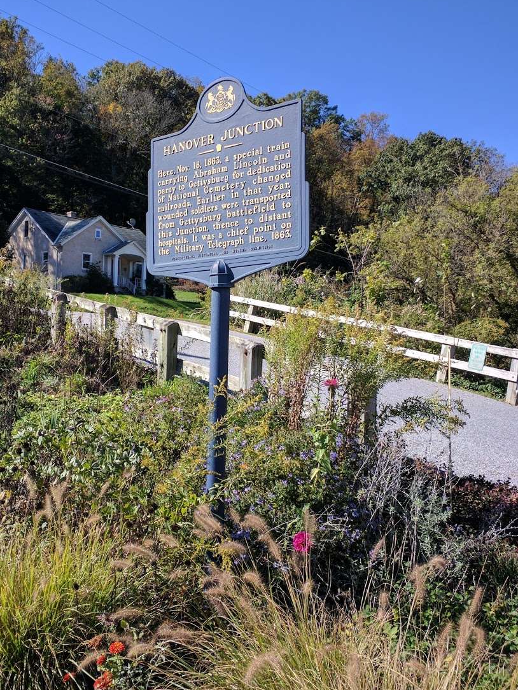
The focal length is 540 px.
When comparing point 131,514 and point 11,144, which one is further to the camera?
point 11,144

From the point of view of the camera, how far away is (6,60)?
41.9 meters

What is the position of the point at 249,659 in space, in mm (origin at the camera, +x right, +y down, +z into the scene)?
(-43, 1354, 2306)

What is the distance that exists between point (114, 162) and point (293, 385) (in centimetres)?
4694

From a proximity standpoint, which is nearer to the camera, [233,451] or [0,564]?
[0,564]

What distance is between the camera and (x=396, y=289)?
17.5 meters

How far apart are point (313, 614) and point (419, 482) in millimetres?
1430

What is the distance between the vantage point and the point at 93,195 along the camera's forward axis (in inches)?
1850

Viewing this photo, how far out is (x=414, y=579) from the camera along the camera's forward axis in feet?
9.50

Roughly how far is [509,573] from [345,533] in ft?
3.49

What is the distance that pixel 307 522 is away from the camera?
9.43 feet

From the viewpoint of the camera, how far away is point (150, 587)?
2.93m

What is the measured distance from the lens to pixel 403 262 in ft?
56.2

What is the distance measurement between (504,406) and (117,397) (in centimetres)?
784

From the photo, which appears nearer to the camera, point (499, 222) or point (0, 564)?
point (0, 564)

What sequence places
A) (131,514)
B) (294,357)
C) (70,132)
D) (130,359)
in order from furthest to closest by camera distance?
(70,132), (130,359), (294,357), (131,514)

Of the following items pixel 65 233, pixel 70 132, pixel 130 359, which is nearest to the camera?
pixel 130 359

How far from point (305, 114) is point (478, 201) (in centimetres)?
3887

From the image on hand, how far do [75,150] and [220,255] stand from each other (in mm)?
46358

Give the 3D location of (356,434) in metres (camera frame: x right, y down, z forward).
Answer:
(0.89, 0.82, 4.97)

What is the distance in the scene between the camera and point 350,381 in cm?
489

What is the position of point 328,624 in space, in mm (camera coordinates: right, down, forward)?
(389, 1562, 3016)

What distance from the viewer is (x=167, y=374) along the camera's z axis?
7011 millimetres
